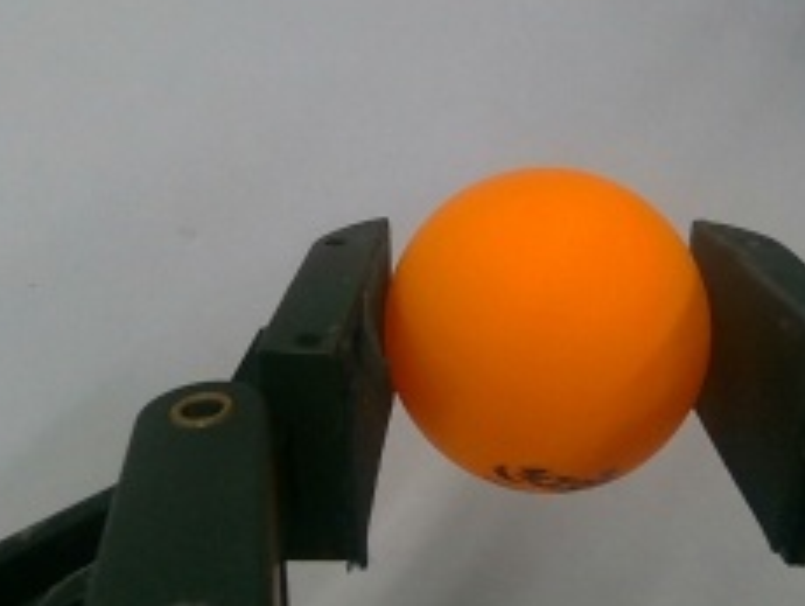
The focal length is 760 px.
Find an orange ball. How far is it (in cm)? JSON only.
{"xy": [547, 310], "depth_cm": 8.2}
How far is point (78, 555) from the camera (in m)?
0.069
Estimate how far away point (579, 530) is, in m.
0.155
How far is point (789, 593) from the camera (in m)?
0.153
